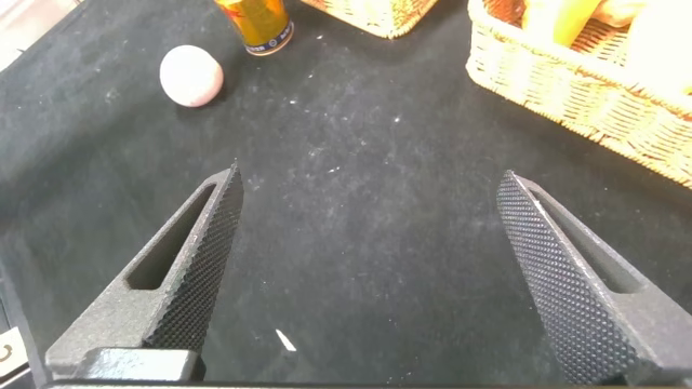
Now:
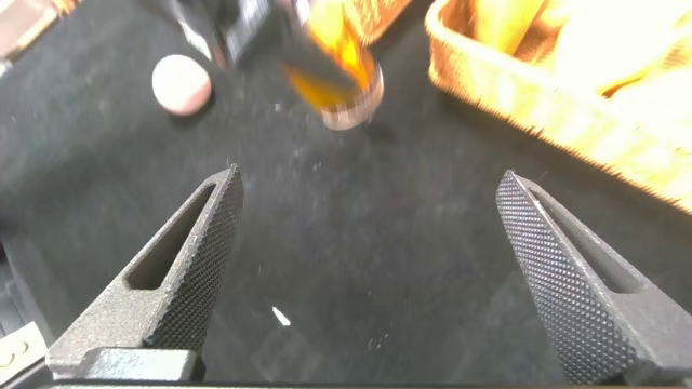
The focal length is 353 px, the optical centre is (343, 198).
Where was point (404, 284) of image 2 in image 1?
[433, 312]
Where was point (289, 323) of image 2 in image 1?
[294, 349]
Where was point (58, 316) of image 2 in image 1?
[42, 323]
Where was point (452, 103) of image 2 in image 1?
[494, 102]
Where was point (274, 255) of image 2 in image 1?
[281, 267]
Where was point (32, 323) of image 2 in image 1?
[16, 329]
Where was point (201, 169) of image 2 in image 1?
[207, 167]
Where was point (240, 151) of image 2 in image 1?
[250, 150]
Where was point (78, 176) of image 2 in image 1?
[77, 169]
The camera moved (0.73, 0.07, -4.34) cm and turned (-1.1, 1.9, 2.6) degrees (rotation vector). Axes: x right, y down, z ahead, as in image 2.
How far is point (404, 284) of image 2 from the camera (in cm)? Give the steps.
In image 1: (433, 312)
Lens distortion: small
Corrected for the turn = (433, 312) rotated by (1.1, -1.9, -2.6) degrees = (425, 300)
Shift in x = 425 - 404 = 21 px
Pixels from centre = 425 - 343 = 82 px
Depth = (focal length * move right - pixels from centre * move ahead) / shift = (353 * 0.73 - 82 * (-4.34)) / 21 = (257.69 - (-355.88)) / 21 = 613.57 / 21 = 29.2 cm
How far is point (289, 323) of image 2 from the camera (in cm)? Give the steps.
In image 1: (294, 349)
Lens distortion: small
Corrected for the turn = (294, 349) rotated by (1.1, -1.9, -2.6) degrees = (289, 344)
Shift in y = 344 - 323 = 21 px
Pixels from centre = 344 - 198 = 146 px
Depth = (focal length * move down - pixels from centre * move ahead) / shift = (353 * 0.07 - 146 * (-4.34)) / 21 = (24.71 - (-633.64)) / 21 = 658.35 / 21 = 31.4 cm
